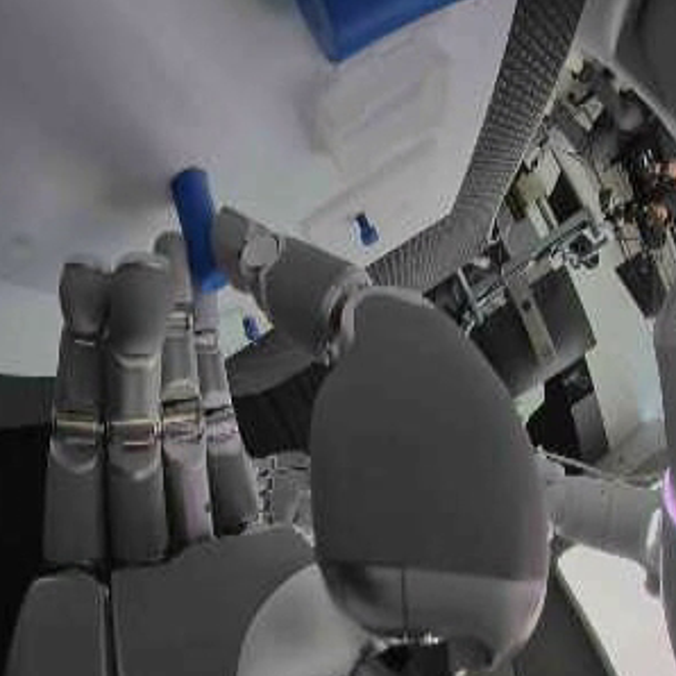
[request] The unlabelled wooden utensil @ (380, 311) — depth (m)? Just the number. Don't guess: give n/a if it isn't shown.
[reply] n/a
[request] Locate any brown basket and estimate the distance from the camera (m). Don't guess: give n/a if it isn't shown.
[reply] n/a
